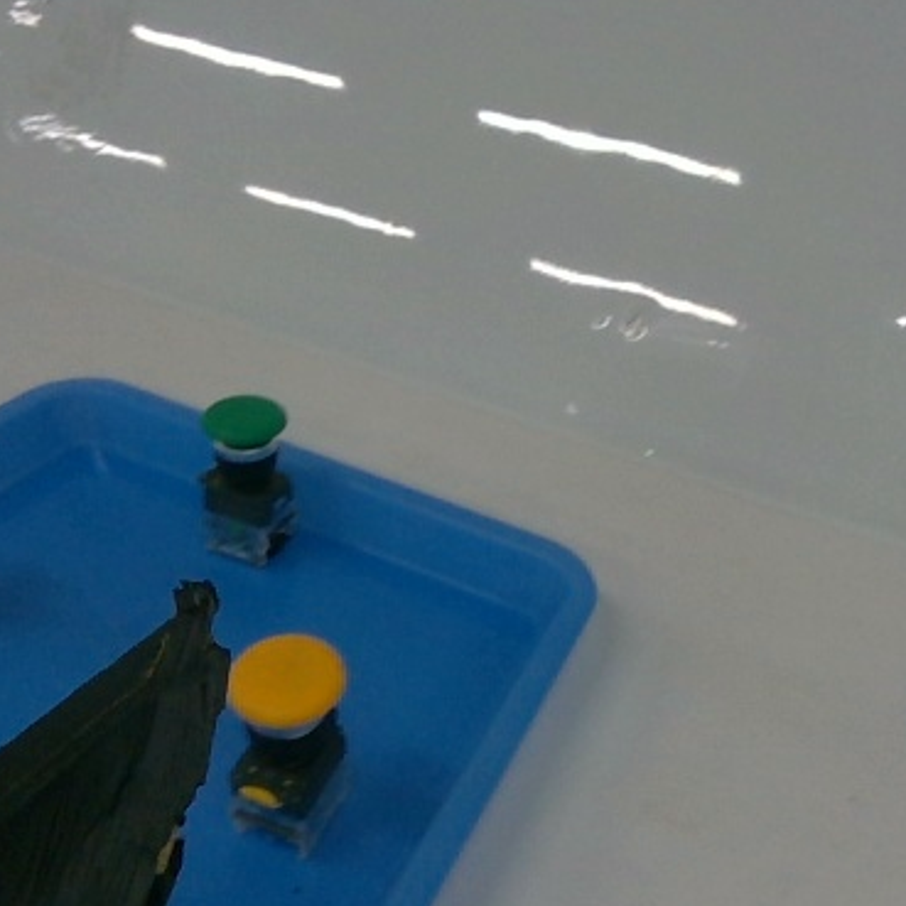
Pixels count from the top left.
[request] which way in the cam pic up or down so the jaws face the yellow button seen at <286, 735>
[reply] down
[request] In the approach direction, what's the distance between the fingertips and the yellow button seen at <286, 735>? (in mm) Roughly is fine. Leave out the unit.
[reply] 142
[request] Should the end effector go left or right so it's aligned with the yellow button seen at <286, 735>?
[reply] left
